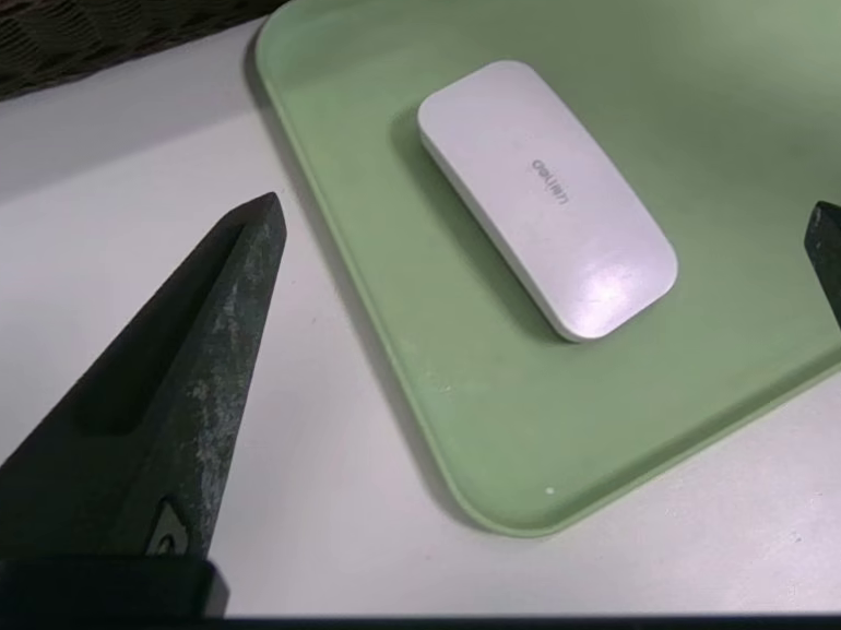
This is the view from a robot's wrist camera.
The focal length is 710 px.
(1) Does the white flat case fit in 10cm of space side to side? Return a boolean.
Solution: true
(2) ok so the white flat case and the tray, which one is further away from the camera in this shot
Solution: the tray
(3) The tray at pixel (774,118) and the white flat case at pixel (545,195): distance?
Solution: 14.7cm
